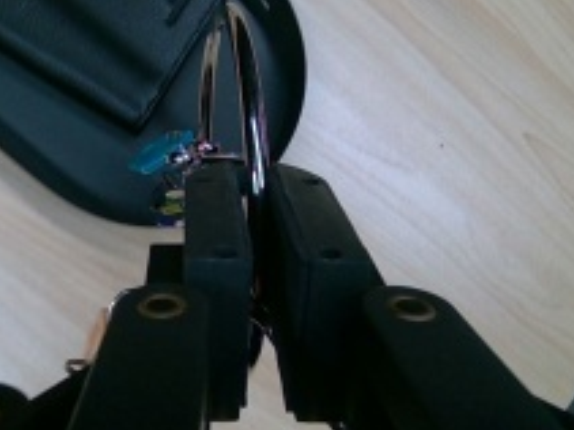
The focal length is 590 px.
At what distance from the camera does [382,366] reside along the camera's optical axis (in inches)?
2.72

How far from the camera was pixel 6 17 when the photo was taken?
27.1 centimetres

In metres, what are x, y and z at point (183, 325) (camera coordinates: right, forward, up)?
(-0.012, 0.070, -0.013)

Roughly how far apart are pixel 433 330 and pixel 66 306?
26.3 centimetres

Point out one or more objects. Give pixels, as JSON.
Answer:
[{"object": "metal key ring", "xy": [254, 99]}]

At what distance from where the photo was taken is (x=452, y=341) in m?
0.070

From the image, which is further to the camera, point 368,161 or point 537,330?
point 537,330

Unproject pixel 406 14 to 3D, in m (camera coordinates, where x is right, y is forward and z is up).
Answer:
(0.067, 0.346, 0.114)

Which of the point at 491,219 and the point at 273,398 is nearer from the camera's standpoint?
the point at 273,398

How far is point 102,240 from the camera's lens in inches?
11.86

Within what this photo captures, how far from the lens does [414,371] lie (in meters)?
0.064

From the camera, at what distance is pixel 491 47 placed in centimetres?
36.0

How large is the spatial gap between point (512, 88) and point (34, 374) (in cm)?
31.2

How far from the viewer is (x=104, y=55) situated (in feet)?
0.938

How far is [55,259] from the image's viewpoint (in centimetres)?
29.5

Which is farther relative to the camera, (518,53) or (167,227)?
(518,53)

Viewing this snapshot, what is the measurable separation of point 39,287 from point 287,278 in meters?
0.244

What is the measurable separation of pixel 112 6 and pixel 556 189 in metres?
0.274
